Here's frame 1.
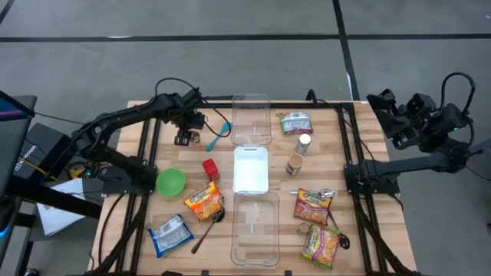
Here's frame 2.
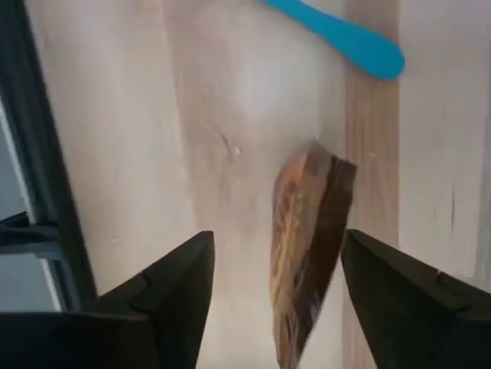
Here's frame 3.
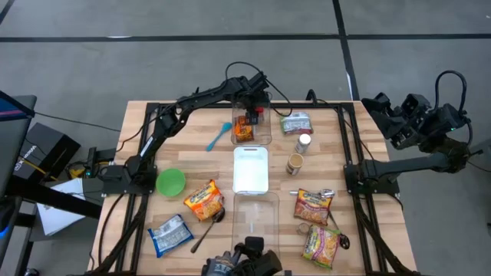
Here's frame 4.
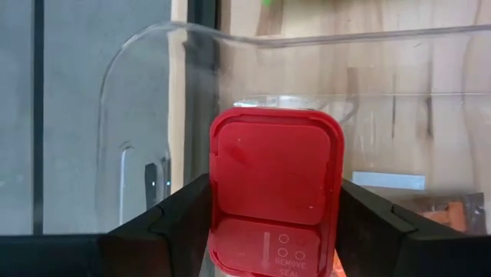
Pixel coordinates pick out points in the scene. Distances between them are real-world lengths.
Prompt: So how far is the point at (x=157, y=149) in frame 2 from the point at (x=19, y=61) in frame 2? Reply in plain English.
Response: About 106 millimetres, straight-line.

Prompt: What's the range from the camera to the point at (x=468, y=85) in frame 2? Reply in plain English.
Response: Around 167 millimetres.

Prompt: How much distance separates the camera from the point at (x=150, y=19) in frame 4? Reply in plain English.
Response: Depth: 1243 millimetres.

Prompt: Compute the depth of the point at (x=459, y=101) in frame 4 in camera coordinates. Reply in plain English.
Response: 156 millimetres or so.

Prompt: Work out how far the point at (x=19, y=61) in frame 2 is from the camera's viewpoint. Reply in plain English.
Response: I'd estimate 214 millimetres.

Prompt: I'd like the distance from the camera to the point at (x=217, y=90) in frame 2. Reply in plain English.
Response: Approximately 196 millimetres.

